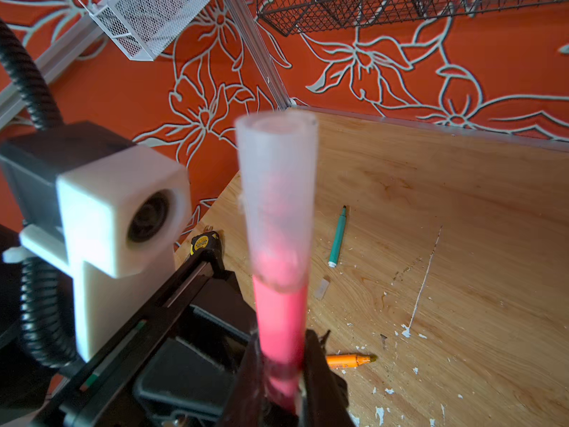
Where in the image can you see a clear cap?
(277, 199)

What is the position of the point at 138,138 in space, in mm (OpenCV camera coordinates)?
(-348, -168, 563)

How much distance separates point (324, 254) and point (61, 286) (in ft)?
1.368

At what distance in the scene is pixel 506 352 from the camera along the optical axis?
0.304 m

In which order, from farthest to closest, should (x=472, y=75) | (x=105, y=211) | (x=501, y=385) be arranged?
(x=472, y=75), (x=501, y=385), (x=105, y=211)

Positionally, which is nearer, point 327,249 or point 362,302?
point 362,302

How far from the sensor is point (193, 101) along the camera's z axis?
24.42 inches

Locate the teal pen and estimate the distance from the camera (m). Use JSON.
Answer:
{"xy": [337, 237], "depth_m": 0.469}

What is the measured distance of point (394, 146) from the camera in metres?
0.524

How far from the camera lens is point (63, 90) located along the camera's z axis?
449 millimetres

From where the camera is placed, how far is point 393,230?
438mm

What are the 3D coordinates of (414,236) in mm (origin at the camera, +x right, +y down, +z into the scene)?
(225, 36, 417)

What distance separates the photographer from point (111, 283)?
0.298ft

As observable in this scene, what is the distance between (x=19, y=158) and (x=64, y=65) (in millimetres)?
535

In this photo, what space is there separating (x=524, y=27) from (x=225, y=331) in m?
0.511

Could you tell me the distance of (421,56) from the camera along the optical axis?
1.430ft

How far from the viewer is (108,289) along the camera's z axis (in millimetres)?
91

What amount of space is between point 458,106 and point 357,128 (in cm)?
20.5

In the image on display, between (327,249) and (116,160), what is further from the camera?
(327,249)
